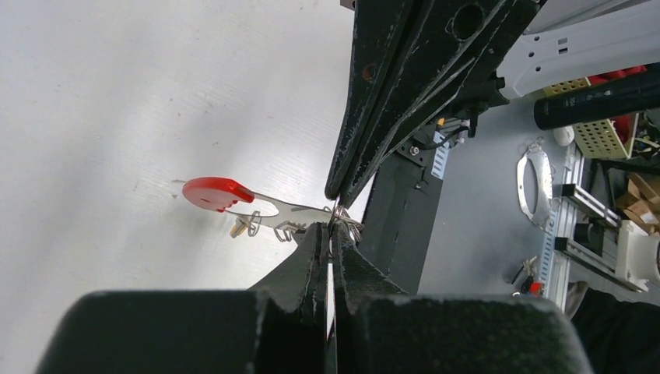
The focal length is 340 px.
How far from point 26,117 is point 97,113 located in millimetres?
52

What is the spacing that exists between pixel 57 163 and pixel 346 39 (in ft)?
1.204

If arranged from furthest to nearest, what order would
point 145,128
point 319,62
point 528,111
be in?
point 528,111 → point 319,62 → point 145,128

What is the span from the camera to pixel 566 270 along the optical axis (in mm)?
748

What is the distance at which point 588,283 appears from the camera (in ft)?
2.974

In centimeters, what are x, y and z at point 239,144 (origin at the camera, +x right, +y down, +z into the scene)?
(-10.9, -5.2, 38.7)

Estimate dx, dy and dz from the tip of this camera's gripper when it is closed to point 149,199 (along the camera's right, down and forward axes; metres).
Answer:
(-0.184, -0.008, 0.189)

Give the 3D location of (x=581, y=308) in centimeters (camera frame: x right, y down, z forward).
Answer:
(65.3, 31.5, 88.4)

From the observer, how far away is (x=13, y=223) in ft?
0.933

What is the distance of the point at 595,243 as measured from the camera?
2.630 ft

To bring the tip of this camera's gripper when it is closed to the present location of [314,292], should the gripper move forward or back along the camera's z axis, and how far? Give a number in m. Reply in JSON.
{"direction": "back", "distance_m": 0.073}

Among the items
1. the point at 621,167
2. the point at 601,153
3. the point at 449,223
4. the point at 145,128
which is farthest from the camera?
the point at 621,167

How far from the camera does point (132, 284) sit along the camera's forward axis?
32.7cm

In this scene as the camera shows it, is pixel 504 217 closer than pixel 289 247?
No

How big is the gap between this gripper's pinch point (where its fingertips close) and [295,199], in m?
0.273

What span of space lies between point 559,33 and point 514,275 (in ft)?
1.470

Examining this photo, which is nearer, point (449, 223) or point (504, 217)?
point (449, 223)

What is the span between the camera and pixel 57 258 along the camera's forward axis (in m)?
0.298

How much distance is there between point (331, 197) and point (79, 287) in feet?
0.974

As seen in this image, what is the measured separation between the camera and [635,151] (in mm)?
2735

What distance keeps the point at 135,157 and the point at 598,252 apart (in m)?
0.987

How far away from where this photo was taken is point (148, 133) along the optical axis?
34.0cm

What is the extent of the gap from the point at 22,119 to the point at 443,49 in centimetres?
35.9

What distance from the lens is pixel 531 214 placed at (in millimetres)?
686

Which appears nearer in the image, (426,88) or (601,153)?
(426,88)

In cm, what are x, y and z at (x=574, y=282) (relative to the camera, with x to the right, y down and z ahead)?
(62.5, 24.0, 86.9)

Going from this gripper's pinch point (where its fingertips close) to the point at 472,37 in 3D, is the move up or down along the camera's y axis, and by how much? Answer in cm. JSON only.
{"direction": "up", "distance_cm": 6.4}
